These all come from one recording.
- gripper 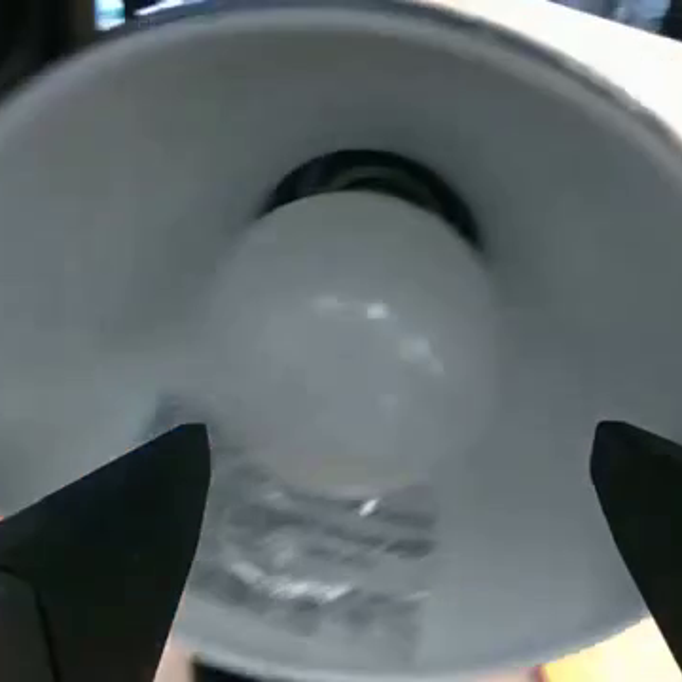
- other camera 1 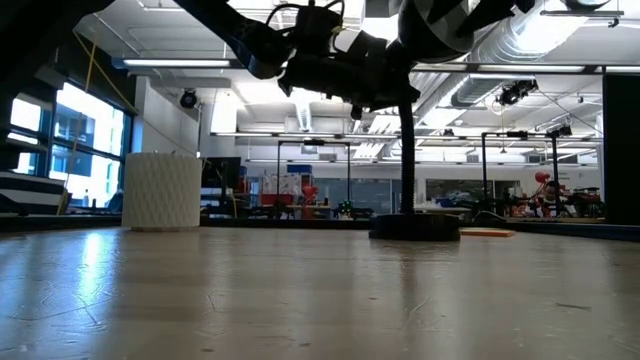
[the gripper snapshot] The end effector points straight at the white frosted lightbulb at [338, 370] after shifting 12 mm left and 4 mm up.
